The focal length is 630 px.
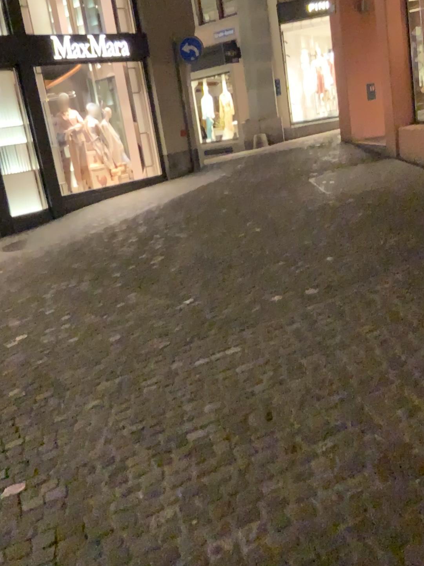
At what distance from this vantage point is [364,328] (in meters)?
3.65

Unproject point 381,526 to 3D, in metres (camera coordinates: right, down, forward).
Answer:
(0.55, 0.79, 2.03)

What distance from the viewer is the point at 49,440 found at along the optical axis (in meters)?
3.28

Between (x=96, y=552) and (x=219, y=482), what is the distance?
539 millimetres

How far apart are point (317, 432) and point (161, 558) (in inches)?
35.1

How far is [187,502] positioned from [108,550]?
1.12 ft

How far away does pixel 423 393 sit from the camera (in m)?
2.79

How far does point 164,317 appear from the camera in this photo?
4.86 metres

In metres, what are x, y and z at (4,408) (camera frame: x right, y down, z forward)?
(-1.27, 0.77, 3.88)

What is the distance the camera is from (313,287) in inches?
179

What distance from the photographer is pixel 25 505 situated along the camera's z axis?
2.70 m

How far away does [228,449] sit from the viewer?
8.98 feet

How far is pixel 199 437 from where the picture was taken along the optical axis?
2.91 meters

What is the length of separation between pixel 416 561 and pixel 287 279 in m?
3.16

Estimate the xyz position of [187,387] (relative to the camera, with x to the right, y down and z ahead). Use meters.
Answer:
(-0.14, 0.59, 3.51)

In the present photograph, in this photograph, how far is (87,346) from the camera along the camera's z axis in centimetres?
468

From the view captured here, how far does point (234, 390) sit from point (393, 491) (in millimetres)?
1254
